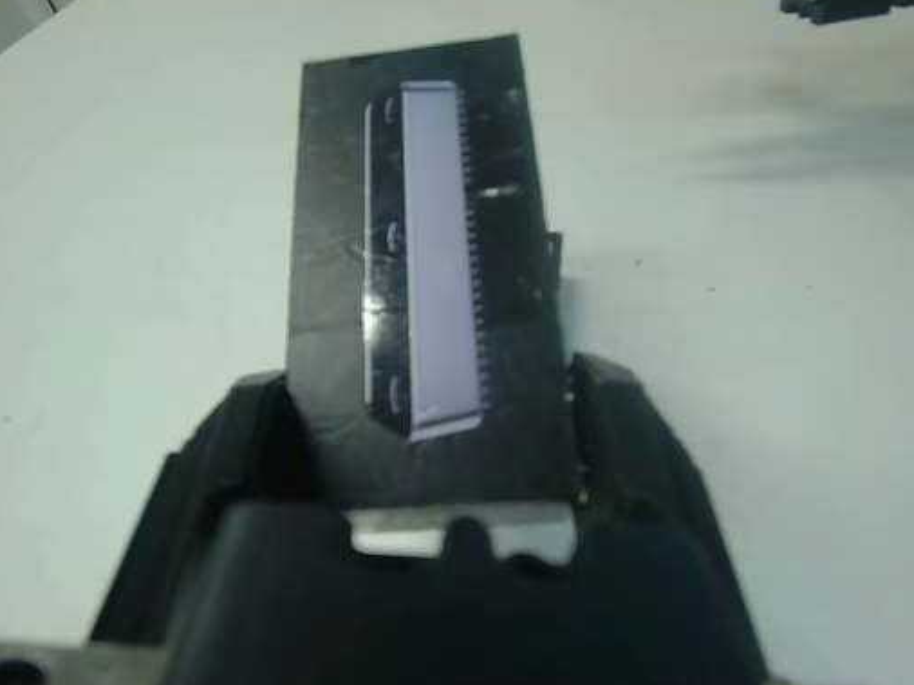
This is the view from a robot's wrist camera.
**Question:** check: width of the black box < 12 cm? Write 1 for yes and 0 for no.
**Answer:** 1

